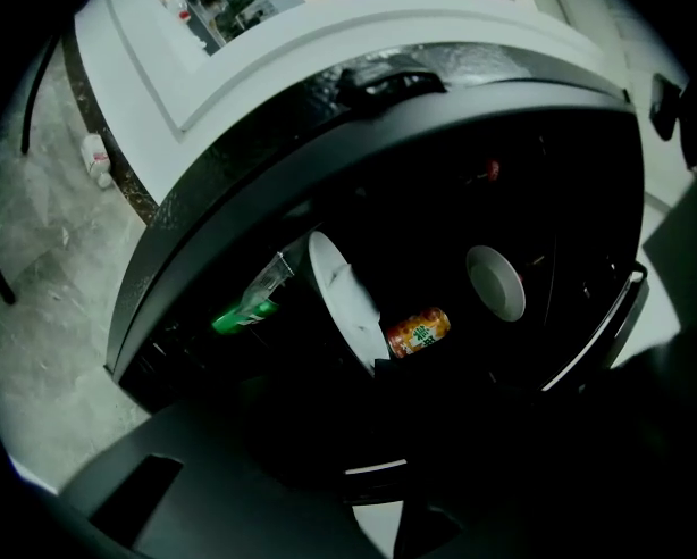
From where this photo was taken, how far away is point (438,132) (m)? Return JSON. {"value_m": 0.040}
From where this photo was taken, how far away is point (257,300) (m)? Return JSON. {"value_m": 0.118}
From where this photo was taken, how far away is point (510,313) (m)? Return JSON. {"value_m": 0.217}
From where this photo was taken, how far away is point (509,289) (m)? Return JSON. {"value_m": 0.202}
